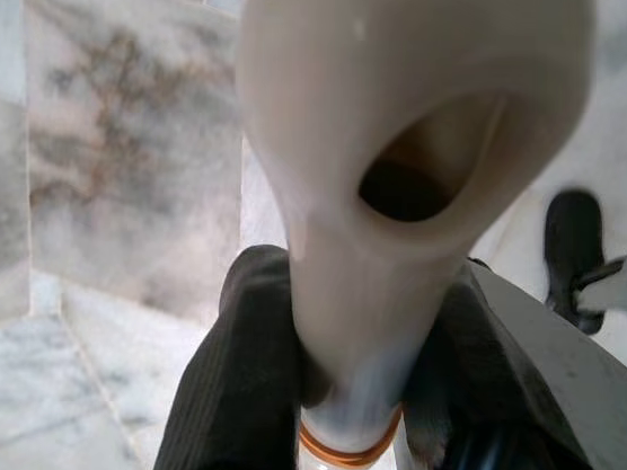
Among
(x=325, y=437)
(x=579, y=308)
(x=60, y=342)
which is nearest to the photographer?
(x=325, y=437)

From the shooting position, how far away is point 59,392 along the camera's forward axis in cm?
75.7

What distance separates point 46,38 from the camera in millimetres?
649

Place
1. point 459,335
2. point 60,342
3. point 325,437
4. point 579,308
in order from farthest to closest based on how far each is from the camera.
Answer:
point 60,342 → point 579,308 → point 325,437 → point 459,335

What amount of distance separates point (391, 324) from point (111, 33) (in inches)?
27.94

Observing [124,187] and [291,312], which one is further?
[124,187]

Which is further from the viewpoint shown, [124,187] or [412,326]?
[124,187]

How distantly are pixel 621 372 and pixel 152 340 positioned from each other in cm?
67.2

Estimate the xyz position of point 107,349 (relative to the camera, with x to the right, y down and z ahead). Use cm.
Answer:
(-32.6, 18.2, 72.6)

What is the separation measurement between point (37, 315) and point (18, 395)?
15.3 cm

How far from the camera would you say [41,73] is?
65.8 cm

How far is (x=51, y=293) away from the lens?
0.721 metres

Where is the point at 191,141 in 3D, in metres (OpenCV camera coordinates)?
(-0.173, -0.133, 0.654)

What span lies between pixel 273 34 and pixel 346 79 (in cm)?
1.4

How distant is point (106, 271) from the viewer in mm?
702

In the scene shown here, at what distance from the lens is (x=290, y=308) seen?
0.069 metres

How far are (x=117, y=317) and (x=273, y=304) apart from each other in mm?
720

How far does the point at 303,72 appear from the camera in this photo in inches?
2.56

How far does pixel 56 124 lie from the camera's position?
669mm

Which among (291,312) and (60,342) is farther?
(60,342)

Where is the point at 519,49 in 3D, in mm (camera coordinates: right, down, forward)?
(29, -26, 64)

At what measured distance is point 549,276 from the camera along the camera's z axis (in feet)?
2.053

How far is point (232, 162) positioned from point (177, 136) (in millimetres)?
88
